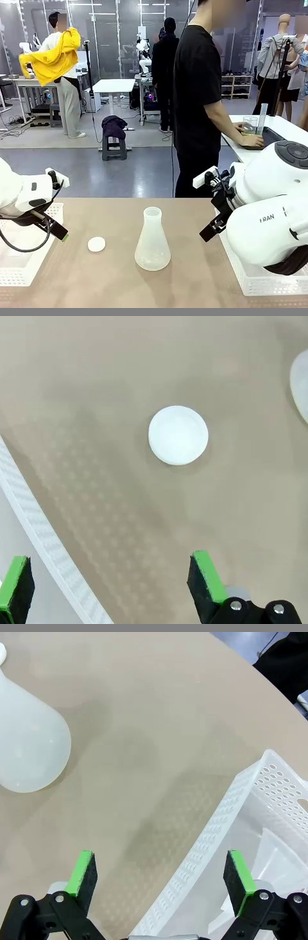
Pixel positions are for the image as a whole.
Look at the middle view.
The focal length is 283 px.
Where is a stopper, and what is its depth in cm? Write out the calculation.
Pixel: (177, 436)
Edges: (147, 435), (208, 435)
Span in pixels = 208 - 147 = 61 px
Actual span ≈ 5.5 cm
Distance = focal length × actual span / span in pixels = 283 × 5.5 / 61 = 25.5 cm
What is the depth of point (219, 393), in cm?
25.6
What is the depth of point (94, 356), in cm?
27.5
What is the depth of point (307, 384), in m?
0.22
